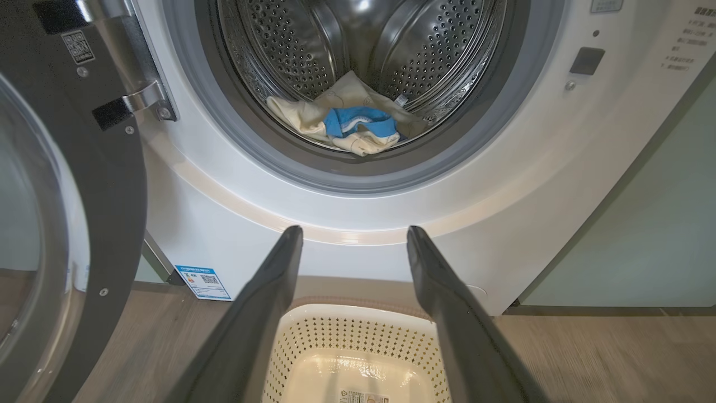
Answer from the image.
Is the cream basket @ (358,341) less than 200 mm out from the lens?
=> no
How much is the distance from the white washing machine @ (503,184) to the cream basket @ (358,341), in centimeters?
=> about 35.1 cm
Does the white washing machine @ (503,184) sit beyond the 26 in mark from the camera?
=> no
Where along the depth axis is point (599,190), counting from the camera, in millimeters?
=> about 299 mm
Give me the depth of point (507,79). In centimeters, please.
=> about 24.2 cm
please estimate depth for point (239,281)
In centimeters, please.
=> about 48.5 cm
